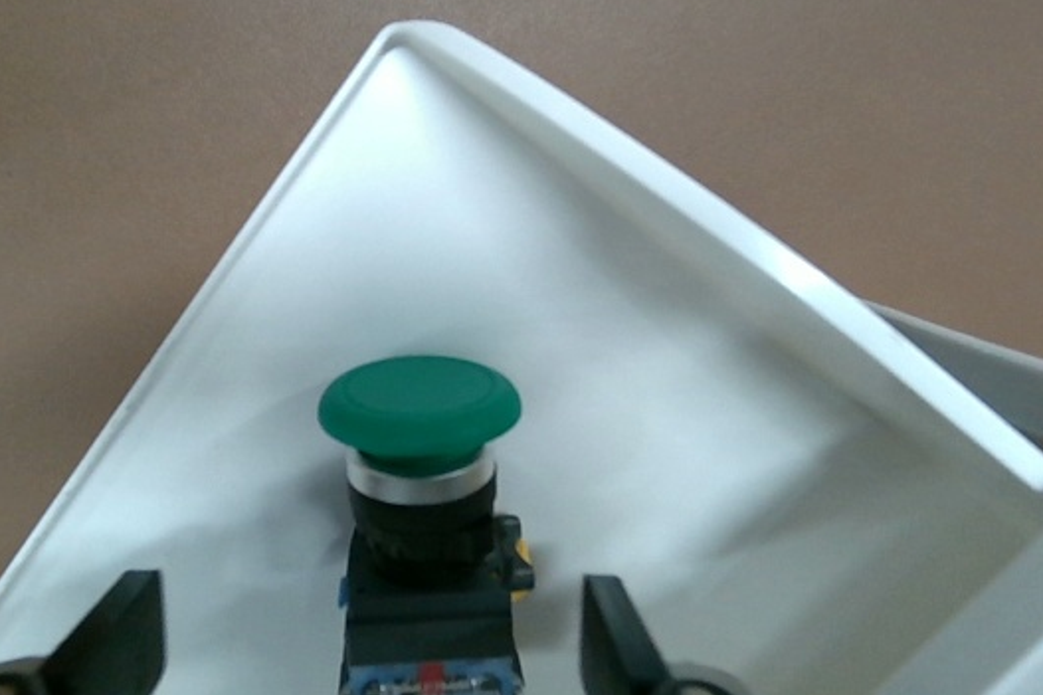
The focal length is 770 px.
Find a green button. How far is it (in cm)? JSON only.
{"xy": [418, 414], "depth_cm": 14.9}
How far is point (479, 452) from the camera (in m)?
0.154
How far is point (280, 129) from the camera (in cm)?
23.1
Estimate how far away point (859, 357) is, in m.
0.135
